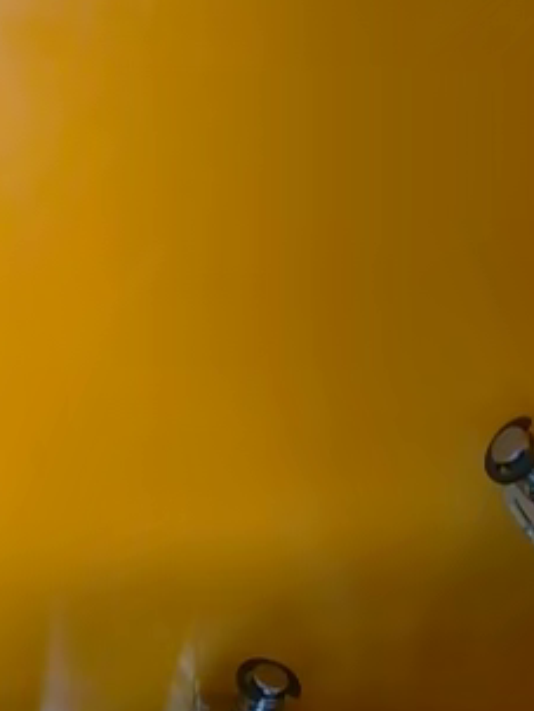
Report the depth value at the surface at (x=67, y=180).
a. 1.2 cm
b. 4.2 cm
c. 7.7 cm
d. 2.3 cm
c.
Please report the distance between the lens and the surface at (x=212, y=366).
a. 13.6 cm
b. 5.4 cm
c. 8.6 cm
c.
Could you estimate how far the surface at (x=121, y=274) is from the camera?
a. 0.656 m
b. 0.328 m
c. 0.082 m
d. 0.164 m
c.
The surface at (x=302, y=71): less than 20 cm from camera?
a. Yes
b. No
a.
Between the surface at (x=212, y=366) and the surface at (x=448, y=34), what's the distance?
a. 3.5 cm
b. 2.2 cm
a.
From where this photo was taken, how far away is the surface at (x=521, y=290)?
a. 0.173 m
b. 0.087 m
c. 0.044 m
b.
